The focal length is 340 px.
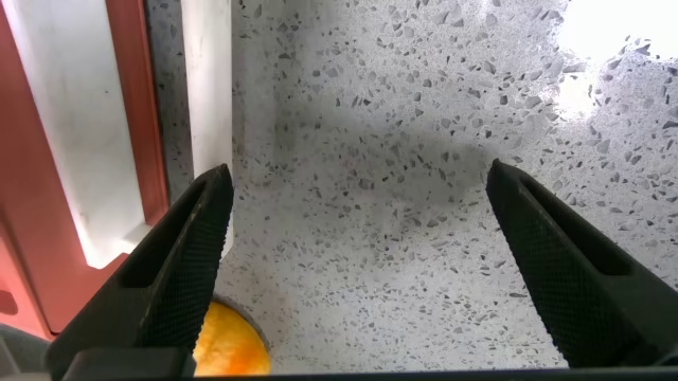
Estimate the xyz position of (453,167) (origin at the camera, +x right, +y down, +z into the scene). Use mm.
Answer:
(51, -9, 143)

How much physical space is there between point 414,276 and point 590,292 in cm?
10.5

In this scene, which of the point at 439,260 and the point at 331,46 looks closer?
the point at 331,46

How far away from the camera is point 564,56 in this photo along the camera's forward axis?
11.4cm

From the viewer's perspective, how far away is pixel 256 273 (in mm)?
205

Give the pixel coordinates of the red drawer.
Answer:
[25,221]

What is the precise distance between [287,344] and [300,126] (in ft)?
0.509

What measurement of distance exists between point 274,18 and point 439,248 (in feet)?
0.406

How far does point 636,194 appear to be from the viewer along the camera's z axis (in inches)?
5.06

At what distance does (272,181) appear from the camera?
6.69 inches

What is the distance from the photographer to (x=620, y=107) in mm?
117

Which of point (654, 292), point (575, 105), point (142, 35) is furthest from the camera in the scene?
point (142, 35)

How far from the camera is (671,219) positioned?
0.130 m

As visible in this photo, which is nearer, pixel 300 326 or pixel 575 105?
pixel 575 105

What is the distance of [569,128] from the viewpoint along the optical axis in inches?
4.88

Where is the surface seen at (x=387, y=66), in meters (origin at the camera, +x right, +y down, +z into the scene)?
(0.021, -0.047, 0.131)

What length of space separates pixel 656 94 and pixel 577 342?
0.091 metres

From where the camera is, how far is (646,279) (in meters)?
0.072

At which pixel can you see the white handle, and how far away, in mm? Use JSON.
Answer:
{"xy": [207, 86], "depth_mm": 123}
